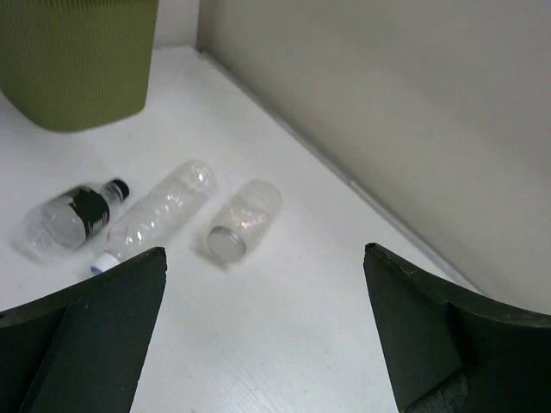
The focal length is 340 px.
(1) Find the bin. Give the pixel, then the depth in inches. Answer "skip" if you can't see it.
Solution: column 78, row 60, 18.0 in
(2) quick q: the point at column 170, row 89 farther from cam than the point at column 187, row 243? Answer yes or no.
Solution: yes
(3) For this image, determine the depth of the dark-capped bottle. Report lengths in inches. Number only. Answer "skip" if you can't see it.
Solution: 15.0
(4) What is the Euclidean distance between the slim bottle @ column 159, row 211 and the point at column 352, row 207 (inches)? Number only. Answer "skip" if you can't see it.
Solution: 13.8
